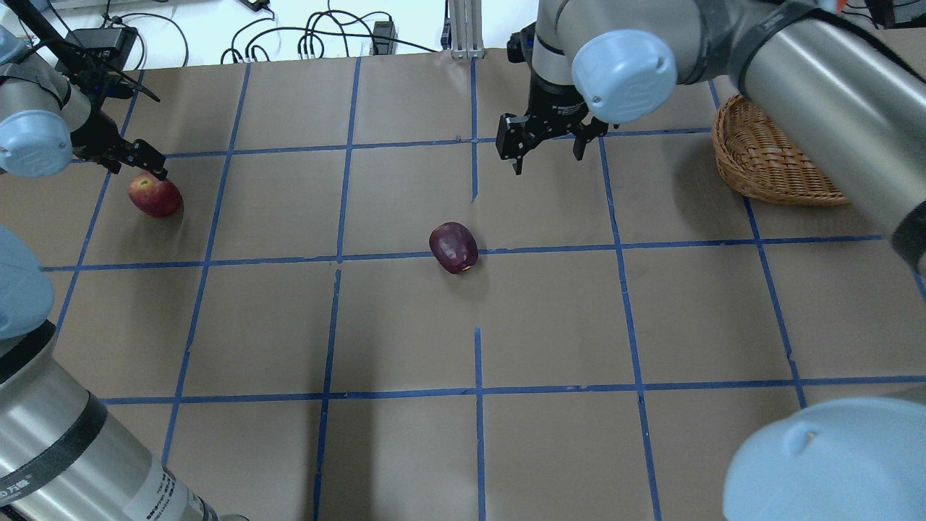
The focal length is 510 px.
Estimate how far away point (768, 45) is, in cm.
39.1
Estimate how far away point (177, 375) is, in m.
0.83
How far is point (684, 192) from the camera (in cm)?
90.9
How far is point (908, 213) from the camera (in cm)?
29.7
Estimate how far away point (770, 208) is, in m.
0.89
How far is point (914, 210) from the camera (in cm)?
29.4
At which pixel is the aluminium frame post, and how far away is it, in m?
(465, 16), 0.973 m
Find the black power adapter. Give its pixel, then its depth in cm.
(109, 49), 122.6 cm
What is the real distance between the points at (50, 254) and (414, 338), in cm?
71.0
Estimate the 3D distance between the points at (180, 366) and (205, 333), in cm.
6.3
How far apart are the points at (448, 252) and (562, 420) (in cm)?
31.1
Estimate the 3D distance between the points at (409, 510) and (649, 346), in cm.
43.9
